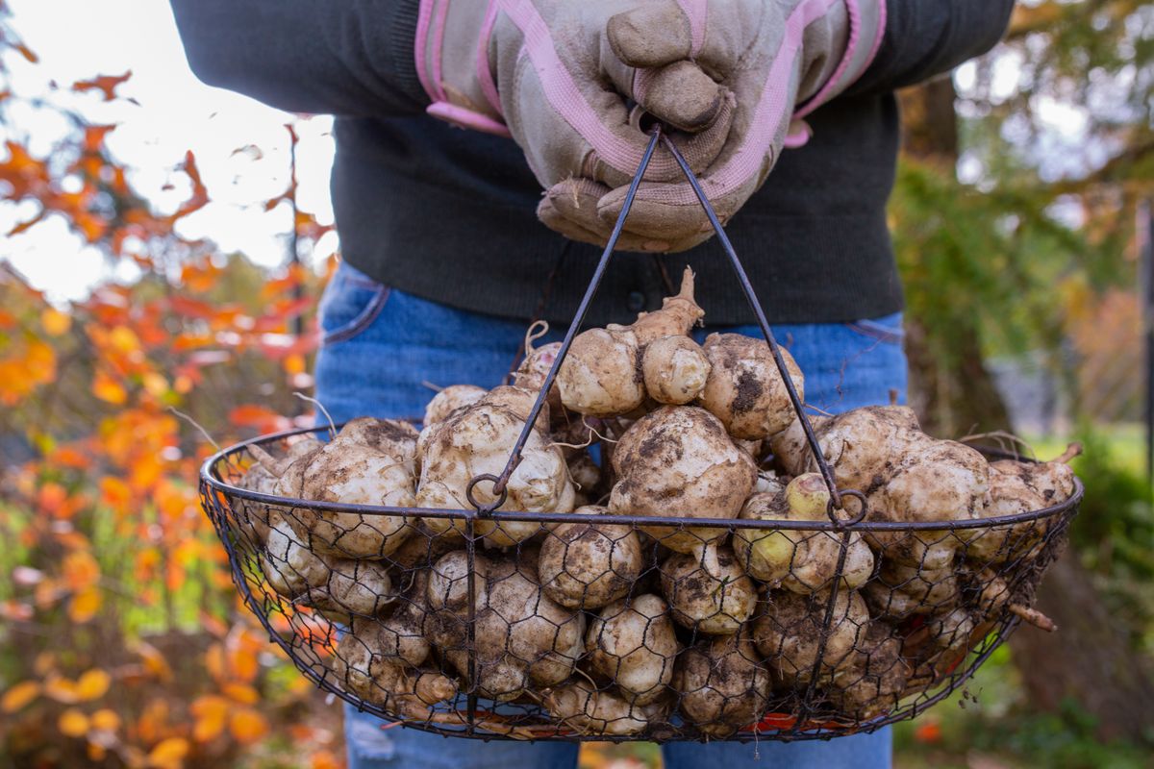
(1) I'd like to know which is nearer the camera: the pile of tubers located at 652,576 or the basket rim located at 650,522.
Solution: the basket rim
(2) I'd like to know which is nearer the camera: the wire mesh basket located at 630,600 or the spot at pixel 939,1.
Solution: the wire mesh basket located at 630,600
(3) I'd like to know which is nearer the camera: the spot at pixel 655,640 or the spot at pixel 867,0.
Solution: the spot at pixel 655,640
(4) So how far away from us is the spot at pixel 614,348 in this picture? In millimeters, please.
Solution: 734mm
